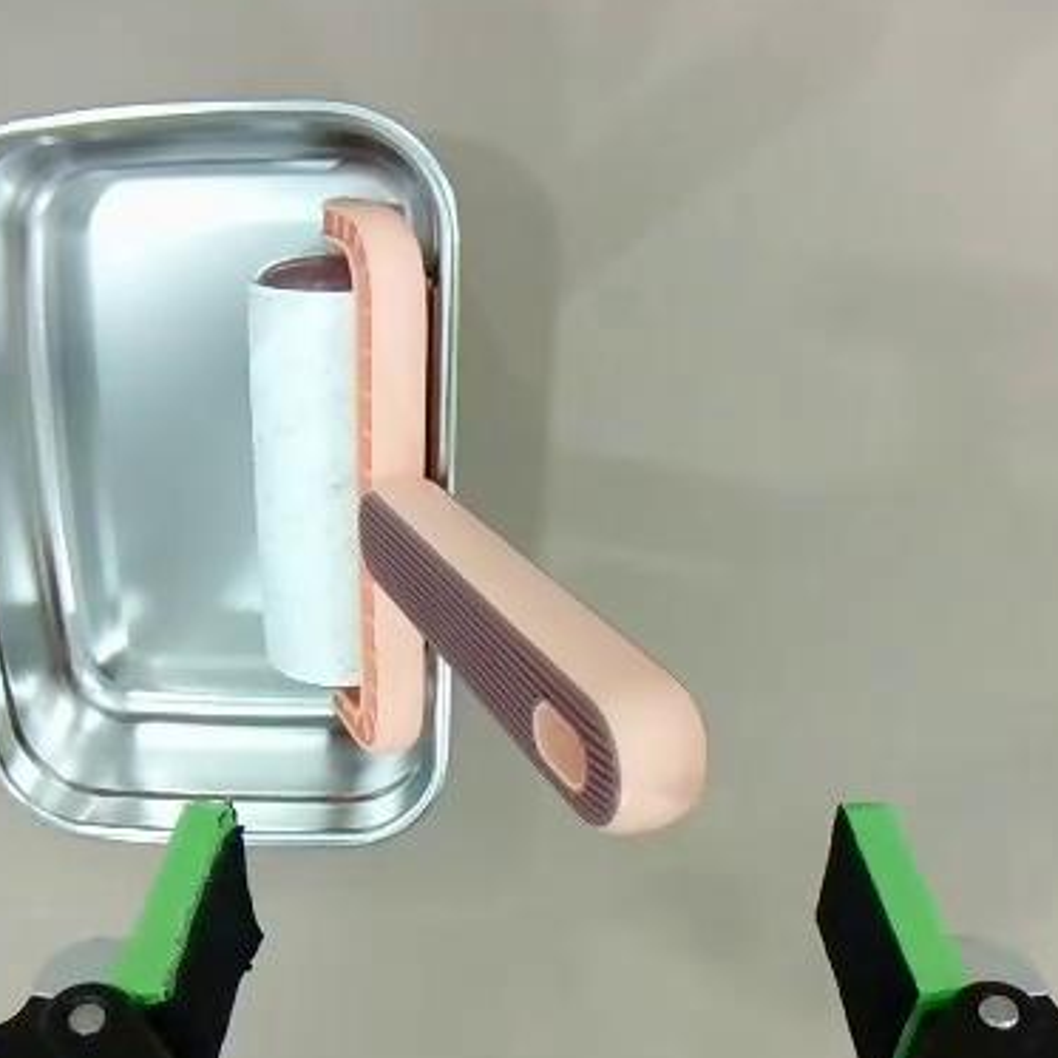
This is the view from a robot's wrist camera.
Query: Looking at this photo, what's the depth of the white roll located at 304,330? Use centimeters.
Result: 22.1 cm from the camera.
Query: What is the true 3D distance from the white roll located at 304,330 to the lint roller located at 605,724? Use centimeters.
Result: 12.6 cm or so.
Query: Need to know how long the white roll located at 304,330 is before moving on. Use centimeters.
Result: Approximately 10.5 cm.
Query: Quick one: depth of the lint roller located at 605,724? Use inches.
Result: Roughly 5.6 in from the viewpoint.
